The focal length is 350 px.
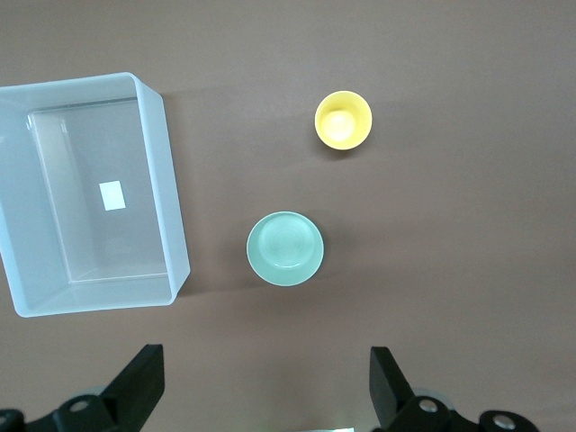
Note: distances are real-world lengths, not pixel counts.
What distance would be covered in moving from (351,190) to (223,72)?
0.269m

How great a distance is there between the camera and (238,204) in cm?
57.4

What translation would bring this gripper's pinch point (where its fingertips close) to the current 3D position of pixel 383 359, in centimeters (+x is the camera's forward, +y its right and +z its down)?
(-3.1, 4.6, -0.8)

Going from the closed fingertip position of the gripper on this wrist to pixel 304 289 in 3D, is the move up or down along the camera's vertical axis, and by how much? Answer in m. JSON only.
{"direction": "down", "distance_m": 0.058}

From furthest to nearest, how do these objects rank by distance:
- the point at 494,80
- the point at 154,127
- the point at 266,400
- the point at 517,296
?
the point at 266,400
the point at 517,296
the point at 494,80
the point at 154,127

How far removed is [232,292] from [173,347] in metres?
0.159

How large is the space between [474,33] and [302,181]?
0.332 meters

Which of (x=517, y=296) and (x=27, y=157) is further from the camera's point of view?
(x=517, y=296)

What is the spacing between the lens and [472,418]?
648mm

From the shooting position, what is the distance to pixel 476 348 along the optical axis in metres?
0.615

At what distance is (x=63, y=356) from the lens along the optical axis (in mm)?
647

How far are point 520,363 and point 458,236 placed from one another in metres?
0.271

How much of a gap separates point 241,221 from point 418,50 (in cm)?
37.7

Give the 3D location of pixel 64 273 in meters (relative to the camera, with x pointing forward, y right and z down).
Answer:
(0.597, -0.391, 0.092)

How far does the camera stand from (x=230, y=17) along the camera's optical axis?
1.676 feet

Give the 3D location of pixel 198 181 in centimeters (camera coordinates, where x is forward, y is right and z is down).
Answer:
(56.8, -15.0, -6.3)

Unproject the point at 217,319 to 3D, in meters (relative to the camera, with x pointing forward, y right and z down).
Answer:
(0.620, -0.131, 0.176)

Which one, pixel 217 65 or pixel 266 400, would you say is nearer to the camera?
pixel 217 65

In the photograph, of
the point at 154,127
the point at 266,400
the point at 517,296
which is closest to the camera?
the point at 154,127

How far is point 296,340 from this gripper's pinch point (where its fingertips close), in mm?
485

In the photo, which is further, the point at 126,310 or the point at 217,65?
the point at 126,310

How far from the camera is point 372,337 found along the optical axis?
617 mm

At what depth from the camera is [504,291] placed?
0.590 m

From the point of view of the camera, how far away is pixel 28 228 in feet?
1.707

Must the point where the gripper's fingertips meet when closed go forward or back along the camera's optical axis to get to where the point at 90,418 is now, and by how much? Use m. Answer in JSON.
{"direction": "back", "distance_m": 0.067}

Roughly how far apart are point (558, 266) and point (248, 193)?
530 millimetres

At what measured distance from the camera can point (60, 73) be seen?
1.764ft
